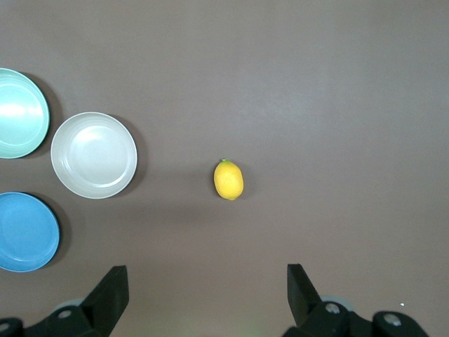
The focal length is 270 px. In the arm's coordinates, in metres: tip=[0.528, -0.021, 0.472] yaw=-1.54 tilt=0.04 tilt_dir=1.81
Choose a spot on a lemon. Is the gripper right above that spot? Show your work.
Lemon: at (229, 179)
Going straight down, the gripper lands at: (226, 173)
Offset right in the image ≈ 0.006 m
Offset up in the image ≈ -0.012 m
Image right, in the arm's axes = (cos(yaw), sin(yaw)) = (cos(-1.54), sin(-1.54)) = (0.031, -1.000)
Image up, in the arm's axes = (-sin(yaw), cos(yaw)) = (1.000, 0.031)
Move = offset right · image right + offset up · image up = 0.006 · (0.031, -1.000) + (-0.012) · (1.000, 0.031) = (-0.012, -0.006) m
New position = tip + move = (0.528, -0.021) + (-0.012, -0.006) = (0.516, -0.027) m
Distance to move = √((-0.012)² + (-0.006)²) = 0.013 m
Lined up (within 0.02 m)? 0.013 < 0.02, so yes
